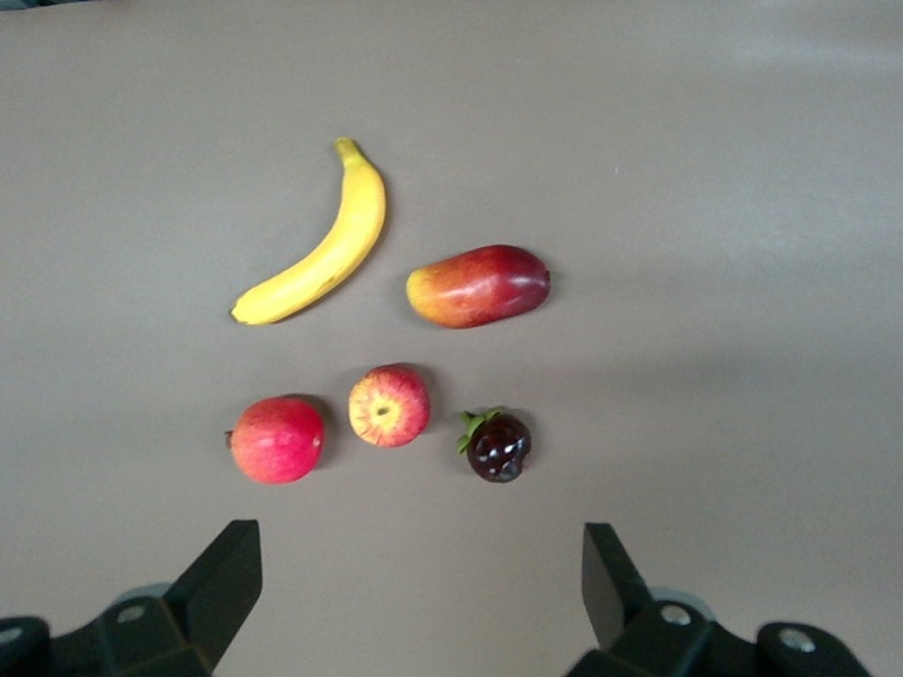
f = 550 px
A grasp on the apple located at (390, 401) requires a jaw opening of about 6.8 cm.
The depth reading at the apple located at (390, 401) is 45.7 cm.
